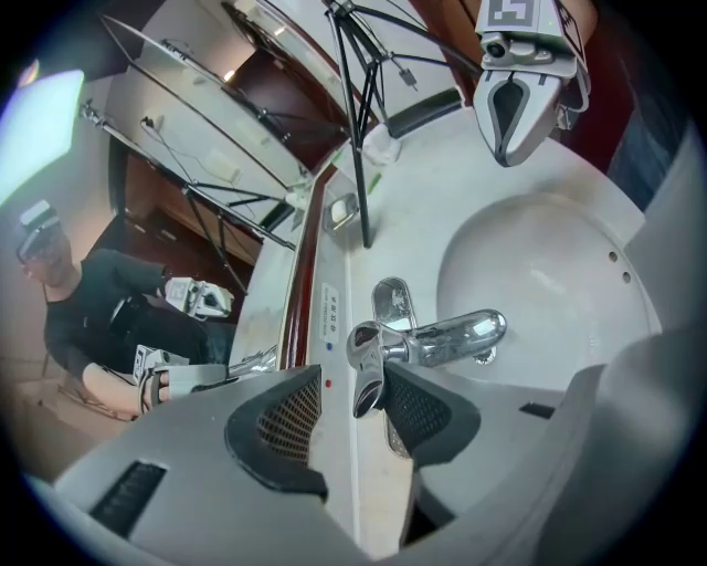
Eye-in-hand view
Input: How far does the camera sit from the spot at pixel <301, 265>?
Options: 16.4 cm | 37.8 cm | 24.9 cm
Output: 24.9 cm
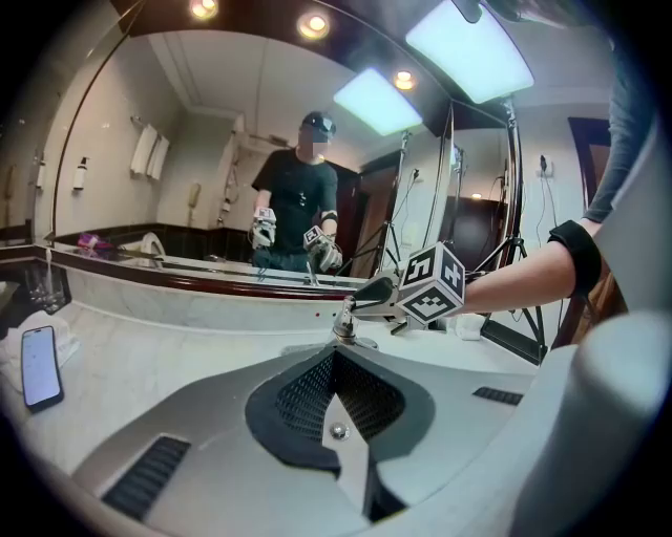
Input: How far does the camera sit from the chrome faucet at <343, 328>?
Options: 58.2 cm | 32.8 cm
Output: 32.8 cm
